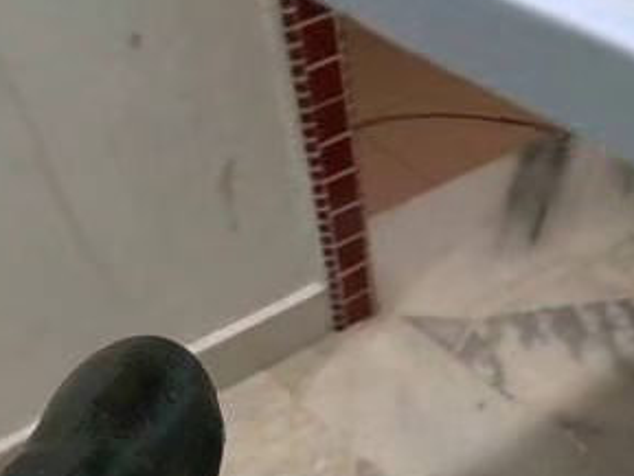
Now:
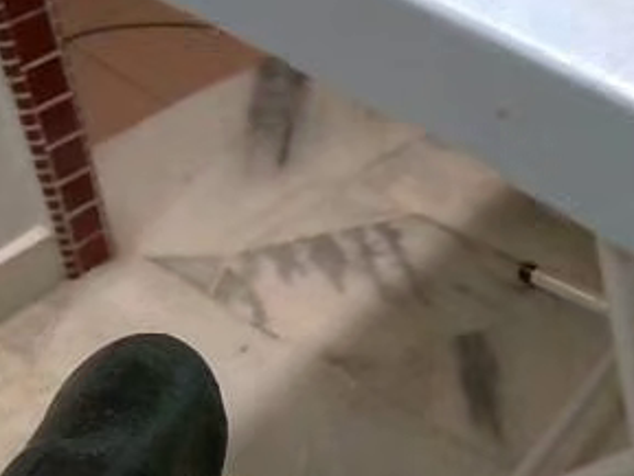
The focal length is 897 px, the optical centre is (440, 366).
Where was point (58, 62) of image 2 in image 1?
[347, 141]
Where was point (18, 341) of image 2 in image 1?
[289, 379]
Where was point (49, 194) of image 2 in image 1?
[327, 254]
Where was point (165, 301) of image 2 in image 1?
[415, 357]
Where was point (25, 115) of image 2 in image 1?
[316, 185]
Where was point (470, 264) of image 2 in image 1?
out of view
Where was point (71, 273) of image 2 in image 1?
[338, 325]
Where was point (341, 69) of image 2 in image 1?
[572, 112]
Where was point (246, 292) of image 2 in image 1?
[489, 355]
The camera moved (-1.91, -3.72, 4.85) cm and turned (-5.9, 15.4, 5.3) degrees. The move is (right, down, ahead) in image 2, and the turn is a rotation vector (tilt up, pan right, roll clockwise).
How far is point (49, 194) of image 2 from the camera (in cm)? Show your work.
Same point in image 1: (327, 254)
Lens distortion: small
Corrected for the turn = (327, 254) rotated by (5.9, -15.4, -5.3) degrees = (47, 170)
Disparity in y = 170 − 194 = -24 px
Pixels from centre = 170 − 366 = -196 px
Depth = (focal length × move down − pixels from centre × move ahead) ÷ disparity = (897 × (-3.72) − (-196) × 4.85) ÷ (-24) = (-3336.84 − (-950.6)) ÷ (-24) = -2386.24 ÷ (-24) = 99.4 cm
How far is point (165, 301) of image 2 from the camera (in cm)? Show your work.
Same point in image 1: (415, 357)
Lens distortion: small
Corrected for the turn = (415, 357) rotated by (5.9, -15.4, -5.3) degrees = (160, 275)
Disparity in y = 275 − 301 = -26 px
Pixels from centre = 275 − 366 = -91 px
Depth = (focal length × move down − pixels from centre × move ahead) ÷ disparity = (897 × (-3.72) − (-91) × 4.85) ÷ (-26) = (-3336.84 − (-441.35)) ÷ (-26) = -2895.49 ÷ (-26) = 111.4 cm
